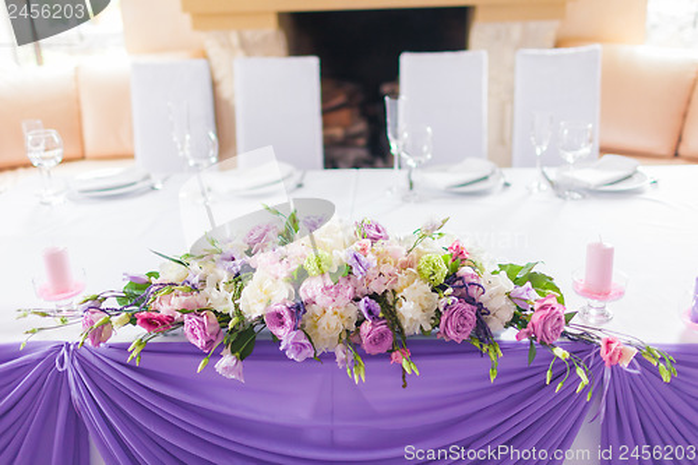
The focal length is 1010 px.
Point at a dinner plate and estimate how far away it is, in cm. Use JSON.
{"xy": [116, 190], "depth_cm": 289.8}
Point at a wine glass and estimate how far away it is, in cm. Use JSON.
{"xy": [394, 133], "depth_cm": 278.9}
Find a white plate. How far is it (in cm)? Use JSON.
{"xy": [479, 185], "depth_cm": 282.8}
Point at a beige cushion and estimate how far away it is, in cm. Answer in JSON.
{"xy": [106, 108], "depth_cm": 452.2}
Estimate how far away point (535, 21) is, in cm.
434.2
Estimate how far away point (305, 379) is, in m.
2.067
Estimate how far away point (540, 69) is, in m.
3.375
